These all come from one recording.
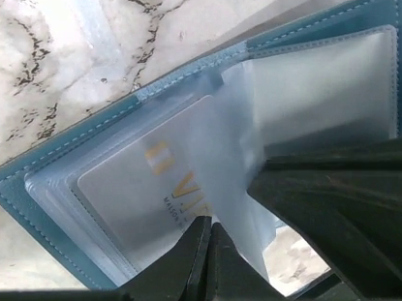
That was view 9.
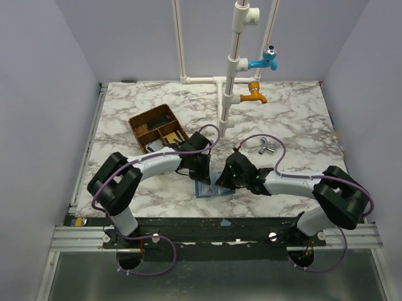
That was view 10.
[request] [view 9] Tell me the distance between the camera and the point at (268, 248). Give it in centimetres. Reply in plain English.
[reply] Maybe 21.3 cm.
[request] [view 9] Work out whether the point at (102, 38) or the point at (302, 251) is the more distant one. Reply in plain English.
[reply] That's the point at (302, 251).
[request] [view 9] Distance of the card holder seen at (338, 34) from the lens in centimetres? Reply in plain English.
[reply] About 13.5 cm from the camera.
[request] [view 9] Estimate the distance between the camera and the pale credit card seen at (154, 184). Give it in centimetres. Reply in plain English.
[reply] Depth: 13.3 cm.
